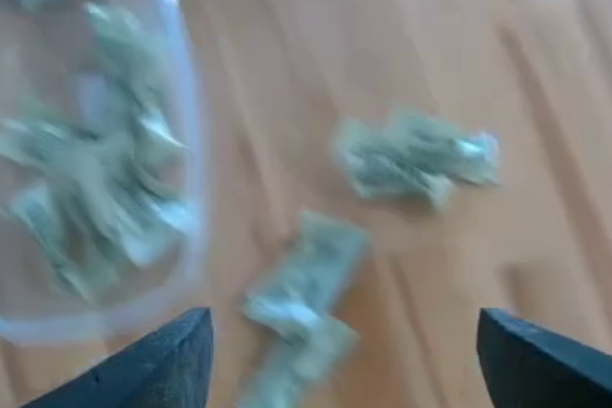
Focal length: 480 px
the container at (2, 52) left-right relation to gripper: Left.
tool-frame up/down offset to the container: 6 cm up.
approach-axis distance from the jaw tips to the container: 14 cm.
